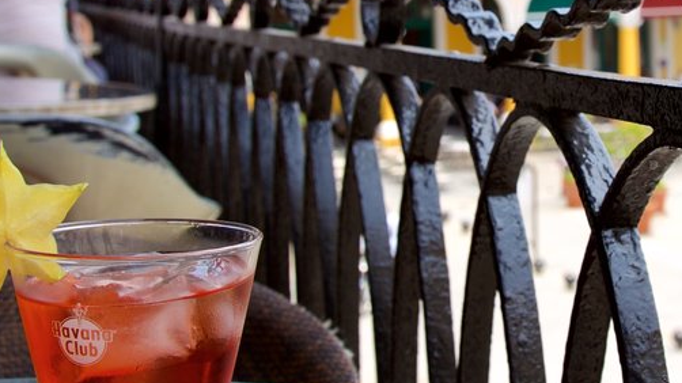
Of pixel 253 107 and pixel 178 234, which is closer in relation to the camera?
pixel 178 234

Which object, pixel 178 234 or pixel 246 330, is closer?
pixel 178 234

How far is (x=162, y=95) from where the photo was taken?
300 centimetres

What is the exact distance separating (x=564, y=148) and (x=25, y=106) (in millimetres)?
1072

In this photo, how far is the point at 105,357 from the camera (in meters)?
0.54

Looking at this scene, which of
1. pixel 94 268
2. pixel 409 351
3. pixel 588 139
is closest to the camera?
pixel 94 268

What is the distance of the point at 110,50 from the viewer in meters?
4.41

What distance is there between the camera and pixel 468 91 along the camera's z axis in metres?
0.99

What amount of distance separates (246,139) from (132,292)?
1.52 m

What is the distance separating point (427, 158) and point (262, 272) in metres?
0.82

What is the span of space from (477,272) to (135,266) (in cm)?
53

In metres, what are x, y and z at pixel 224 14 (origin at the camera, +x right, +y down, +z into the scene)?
(-0.17, -0.26, 2.03)

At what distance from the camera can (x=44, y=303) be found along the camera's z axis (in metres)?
0.55

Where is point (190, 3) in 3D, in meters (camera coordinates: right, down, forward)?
(-0.27, -0.33, 2.44)

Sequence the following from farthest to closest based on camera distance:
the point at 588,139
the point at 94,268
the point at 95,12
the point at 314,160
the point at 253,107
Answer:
the point at 95,12, the point at 253,107, the point at 314,160, the point at 588,139, the point at 94,268

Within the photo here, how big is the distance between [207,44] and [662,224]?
43.3ft

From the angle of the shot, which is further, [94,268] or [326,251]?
[326,251]

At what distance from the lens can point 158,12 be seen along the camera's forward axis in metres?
2.84

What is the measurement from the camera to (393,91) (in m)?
1.18

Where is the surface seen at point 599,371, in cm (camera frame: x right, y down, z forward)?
(16, 11, 85)

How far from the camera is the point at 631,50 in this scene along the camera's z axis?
805 inches

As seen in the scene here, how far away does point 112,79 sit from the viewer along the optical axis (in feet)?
14.4

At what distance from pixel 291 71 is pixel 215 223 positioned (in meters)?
0.99
